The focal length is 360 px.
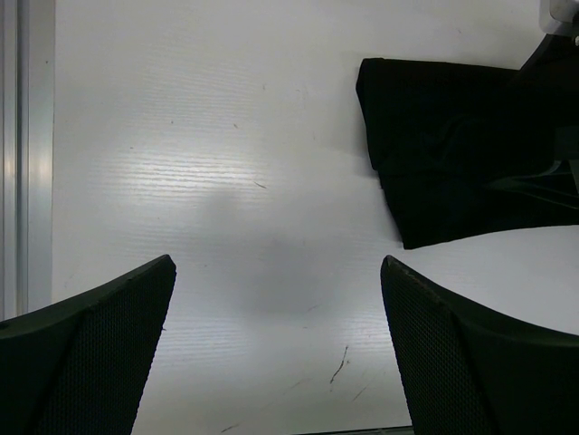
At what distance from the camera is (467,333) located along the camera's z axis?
0.246 ft

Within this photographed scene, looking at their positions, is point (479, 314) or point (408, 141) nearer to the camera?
point (479, 314)

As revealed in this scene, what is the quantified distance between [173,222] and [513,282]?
1.186 ft

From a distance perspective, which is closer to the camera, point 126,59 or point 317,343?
point 126,59

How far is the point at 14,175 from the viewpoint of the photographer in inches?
11.38

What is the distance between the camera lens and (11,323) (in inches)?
3.07

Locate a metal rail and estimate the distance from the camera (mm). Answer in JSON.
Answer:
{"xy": [18, 154], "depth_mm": 288}

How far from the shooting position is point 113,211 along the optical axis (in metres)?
0.304

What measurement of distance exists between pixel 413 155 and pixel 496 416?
0.303m

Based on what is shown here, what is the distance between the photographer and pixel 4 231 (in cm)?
29.0

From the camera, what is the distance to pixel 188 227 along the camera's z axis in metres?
0.317

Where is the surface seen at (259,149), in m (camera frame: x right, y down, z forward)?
(-0.028, -0.065, 0.324)

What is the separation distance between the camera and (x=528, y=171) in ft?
0.874

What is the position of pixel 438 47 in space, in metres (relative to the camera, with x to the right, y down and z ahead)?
(0.148, -0.172, 0.350)

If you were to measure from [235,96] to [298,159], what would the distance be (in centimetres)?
7.9

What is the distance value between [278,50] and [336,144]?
101 mm

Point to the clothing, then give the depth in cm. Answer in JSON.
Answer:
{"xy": [452, 146], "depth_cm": 34.5}

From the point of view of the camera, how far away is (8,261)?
29.3 cm

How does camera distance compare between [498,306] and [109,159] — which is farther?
[498,306]
